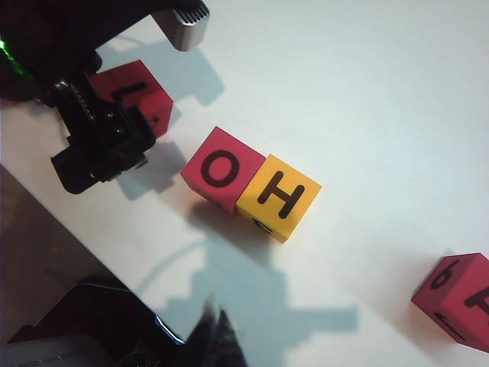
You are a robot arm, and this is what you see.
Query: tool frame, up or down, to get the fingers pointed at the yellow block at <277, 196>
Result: down
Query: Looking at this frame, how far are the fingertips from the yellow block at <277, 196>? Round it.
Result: 18 cm
